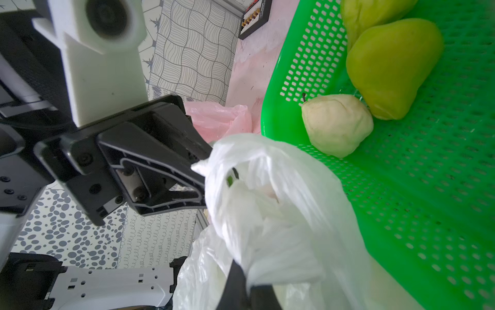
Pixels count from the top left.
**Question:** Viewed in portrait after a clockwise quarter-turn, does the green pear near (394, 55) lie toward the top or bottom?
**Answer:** bottom

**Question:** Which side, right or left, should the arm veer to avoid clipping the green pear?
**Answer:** left

